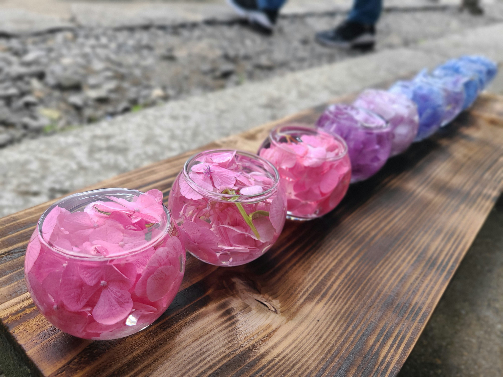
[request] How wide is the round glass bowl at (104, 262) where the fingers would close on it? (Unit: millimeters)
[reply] About 88 mm
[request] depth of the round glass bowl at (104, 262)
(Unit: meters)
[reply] About 0.301 m
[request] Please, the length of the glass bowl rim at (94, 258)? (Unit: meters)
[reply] About 0.074 m
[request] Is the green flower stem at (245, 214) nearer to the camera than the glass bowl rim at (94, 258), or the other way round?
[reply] The glass bowl rim
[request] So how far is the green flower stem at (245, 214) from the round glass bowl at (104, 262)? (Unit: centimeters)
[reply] About 9.6 cm
